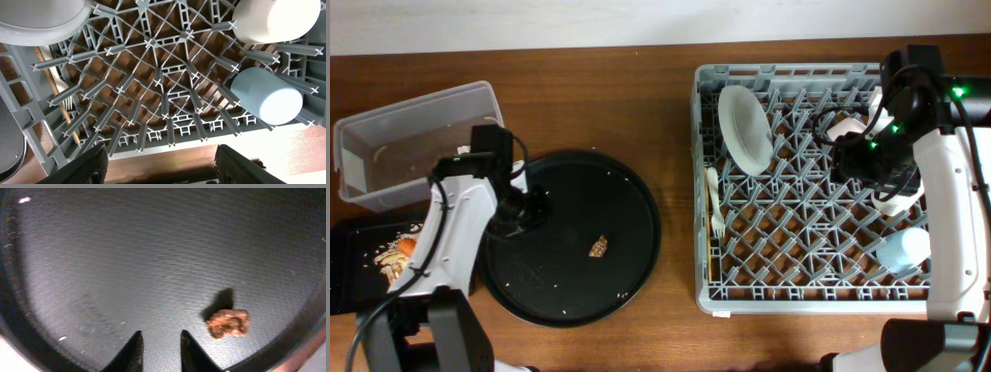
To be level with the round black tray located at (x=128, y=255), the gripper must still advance 78 millimeters.
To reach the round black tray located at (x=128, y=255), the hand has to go left.
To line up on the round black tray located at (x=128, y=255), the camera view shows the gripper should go up.
